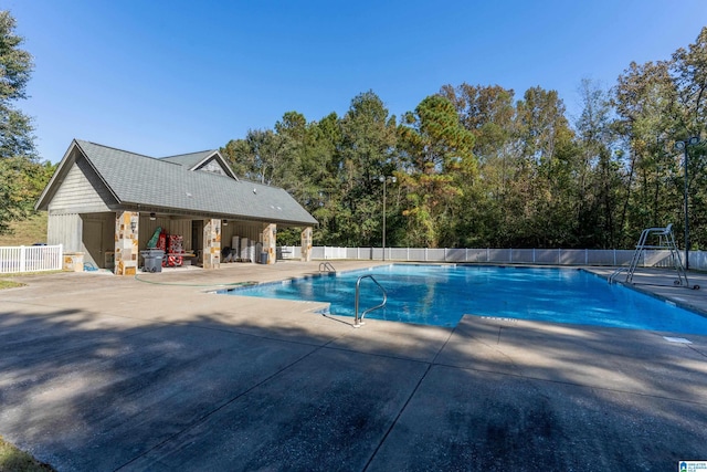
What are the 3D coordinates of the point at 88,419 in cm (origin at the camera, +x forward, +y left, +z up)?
(252, 200, -139)

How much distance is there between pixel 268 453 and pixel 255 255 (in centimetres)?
2040

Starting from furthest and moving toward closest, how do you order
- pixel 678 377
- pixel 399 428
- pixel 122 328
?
1. pixel 122 328
2. pixel 678 377
3. pixel 399 428

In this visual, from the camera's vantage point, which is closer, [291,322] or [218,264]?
[291,322]

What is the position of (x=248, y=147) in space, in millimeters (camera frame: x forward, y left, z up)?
(34812, 10999, 9214)

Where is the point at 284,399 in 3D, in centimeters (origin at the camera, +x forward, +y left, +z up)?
(286, 59, -140)

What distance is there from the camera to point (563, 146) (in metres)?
25.3

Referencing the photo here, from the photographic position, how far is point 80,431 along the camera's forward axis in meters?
2.36

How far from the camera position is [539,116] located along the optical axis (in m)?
31.2

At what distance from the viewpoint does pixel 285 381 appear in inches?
127

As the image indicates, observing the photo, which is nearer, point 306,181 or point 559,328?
point 559,328

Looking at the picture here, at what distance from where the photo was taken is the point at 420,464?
2.00m

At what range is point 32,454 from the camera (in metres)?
2.09

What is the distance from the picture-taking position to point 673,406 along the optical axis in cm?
279

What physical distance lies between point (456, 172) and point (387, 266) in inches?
406

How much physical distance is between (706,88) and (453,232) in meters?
17.5

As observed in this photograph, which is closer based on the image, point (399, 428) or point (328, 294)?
point (399, 428)

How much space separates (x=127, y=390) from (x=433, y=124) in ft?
84.5

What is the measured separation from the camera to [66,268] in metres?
13.5

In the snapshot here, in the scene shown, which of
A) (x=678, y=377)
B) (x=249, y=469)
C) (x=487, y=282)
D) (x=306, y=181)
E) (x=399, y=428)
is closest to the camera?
(x=249, y=469)

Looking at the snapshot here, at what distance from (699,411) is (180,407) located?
166 inches

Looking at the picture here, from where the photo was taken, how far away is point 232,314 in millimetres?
6090

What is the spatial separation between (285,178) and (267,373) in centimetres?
3163
